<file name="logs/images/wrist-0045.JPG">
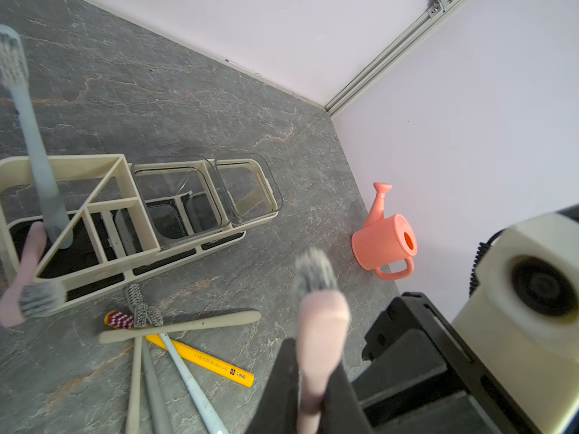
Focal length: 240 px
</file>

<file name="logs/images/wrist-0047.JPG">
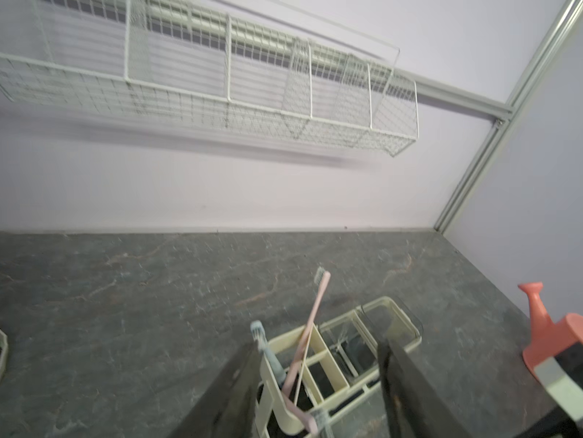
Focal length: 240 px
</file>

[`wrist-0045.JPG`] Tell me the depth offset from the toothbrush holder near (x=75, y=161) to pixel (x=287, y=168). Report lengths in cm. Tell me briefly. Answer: Subtracting the depth of the toothbrush holder near (x=75, y=161) from that of pixel (x=287, y=168) gives 34.6 cm.
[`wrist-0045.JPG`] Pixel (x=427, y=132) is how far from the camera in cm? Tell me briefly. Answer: Pixel (x=427, y=132) is at a depth of 64.4 cm.
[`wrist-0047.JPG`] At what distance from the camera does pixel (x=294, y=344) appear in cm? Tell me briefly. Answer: Seen from the camera, pixel (x=294, y=344) lies at a depth of 30.7 cm.
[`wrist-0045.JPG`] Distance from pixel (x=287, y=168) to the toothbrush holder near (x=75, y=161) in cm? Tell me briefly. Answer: The toothbrush holder near (x=75, y=161) and pixel (x=287, y=168) sit about 38.2 cm from each other.
